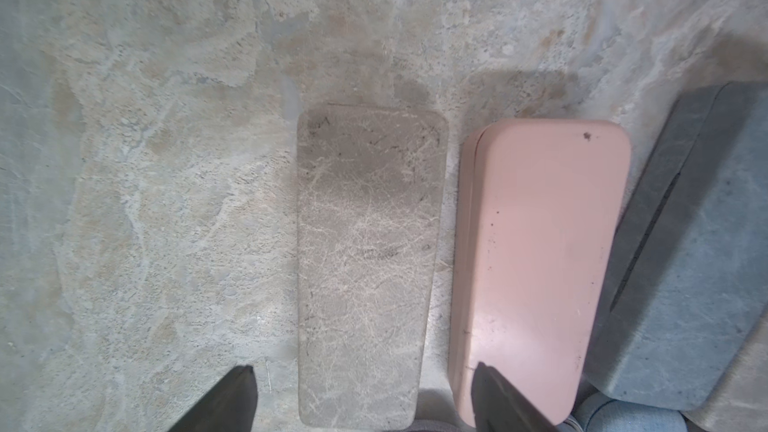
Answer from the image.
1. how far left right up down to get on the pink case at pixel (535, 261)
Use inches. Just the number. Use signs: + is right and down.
3.1, -0.3
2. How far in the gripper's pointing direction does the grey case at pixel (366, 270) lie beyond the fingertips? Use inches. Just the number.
2.0
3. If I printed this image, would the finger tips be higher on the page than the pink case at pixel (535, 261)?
no
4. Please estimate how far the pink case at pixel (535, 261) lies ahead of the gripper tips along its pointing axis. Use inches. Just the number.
1.9
